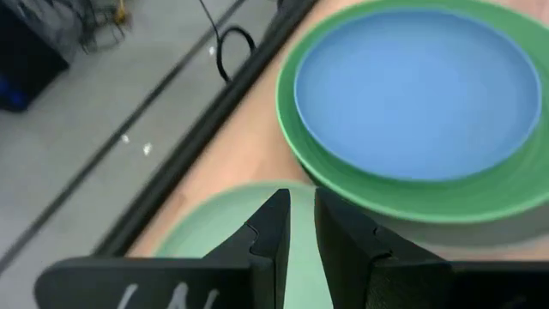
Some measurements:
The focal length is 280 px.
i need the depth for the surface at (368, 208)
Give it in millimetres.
Roughly 203 mm from the viewpoint.
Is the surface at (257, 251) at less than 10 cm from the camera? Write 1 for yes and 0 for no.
1
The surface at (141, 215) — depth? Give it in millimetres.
Roughly 251 mm from the viewpoint.
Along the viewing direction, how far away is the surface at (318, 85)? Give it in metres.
0.260 m or so.
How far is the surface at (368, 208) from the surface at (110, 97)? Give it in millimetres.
1842 mm or so.
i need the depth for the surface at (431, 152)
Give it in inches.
9.1 in.
